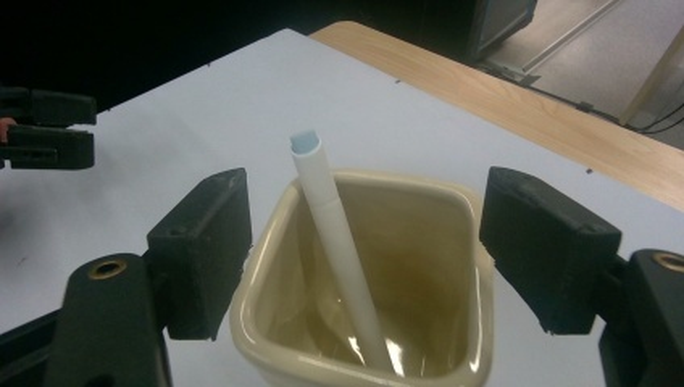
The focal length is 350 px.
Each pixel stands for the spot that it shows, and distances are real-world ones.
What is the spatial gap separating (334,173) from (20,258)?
0.27 meters

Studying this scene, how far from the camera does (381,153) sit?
0.30m

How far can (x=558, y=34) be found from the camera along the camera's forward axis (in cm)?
177.8

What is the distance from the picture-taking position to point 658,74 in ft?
3.84

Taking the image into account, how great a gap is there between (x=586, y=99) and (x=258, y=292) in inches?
67.22

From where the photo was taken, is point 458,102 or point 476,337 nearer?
point 476,337

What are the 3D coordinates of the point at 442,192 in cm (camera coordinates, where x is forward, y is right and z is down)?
(13.7, 4.0, 0.0)

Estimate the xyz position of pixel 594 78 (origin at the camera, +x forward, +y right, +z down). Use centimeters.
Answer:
(151.0, 109.8, -50.0)

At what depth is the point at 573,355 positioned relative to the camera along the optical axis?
19.4 cm

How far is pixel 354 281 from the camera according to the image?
14.7 cm

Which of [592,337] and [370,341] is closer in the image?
[370,341]

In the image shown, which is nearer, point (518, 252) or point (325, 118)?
point (518, 252)

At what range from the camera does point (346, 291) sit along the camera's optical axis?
0.487 feet

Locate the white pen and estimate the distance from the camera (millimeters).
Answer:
(339, 249), 142 millimeters

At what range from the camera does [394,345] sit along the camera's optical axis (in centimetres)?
20.2

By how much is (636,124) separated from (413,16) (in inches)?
36.02

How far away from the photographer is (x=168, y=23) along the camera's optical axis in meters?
0.54

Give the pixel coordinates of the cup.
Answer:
(452, 321)

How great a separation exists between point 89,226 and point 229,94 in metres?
0.19
